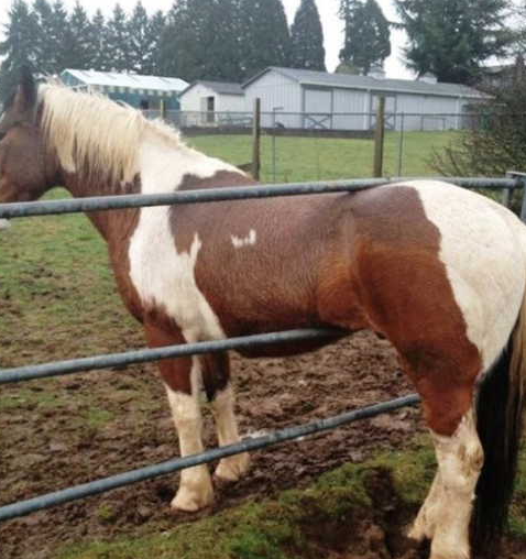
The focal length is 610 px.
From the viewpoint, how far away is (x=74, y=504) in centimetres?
282

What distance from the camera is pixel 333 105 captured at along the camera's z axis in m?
35.9

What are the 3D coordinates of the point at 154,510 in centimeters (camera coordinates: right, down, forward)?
(-50, 106, 277)

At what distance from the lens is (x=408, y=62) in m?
40.8

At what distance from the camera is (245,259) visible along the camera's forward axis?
7.89 feet

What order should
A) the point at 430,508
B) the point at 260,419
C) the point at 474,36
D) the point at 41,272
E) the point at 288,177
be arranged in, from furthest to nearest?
1. the point at 474,36
2. the point at 288,177
3. the point at 41,272
4. the point at 260,419
5. the point at 430,508

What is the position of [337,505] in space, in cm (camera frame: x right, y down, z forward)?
(31, 96, 254)

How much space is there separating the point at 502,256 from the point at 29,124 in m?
2.51

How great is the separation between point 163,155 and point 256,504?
1.70 meters

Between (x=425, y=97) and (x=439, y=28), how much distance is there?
12.5 ft

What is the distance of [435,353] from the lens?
6.74ft

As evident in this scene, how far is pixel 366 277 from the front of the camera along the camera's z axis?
6.81 feet

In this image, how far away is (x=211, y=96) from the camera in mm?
41933

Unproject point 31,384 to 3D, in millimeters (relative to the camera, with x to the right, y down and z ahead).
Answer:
(-1556, 707, 4076)

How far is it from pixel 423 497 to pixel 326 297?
1.10m

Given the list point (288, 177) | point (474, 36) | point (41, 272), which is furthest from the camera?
point (474, 36)

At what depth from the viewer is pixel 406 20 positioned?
138ft

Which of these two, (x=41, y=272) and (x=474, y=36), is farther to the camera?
(x=474, y=36)

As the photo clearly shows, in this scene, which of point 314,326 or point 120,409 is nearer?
point 314,326

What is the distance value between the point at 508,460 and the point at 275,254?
47.2 inches

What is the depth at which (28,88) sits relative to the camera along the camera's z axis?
3.21m

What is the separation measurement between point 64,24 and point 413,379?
71.9 meters

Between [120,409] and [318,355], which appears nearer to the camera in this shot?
[120,409]
